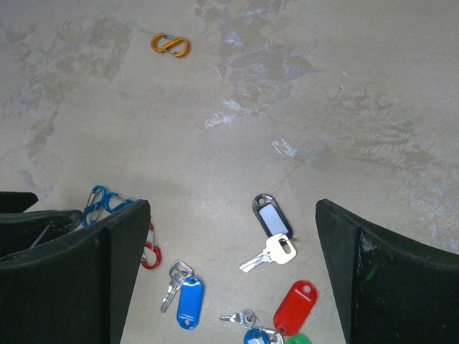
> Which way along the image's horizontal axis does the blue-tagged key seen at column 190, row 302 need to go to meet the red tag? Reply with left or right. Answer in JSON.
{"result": "right"}
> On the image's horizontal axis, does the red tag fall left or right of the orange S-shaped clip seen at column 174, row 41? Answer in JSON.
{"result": "right"}
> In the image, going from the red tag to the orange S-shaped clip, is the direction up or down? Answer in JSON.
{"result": "up"}
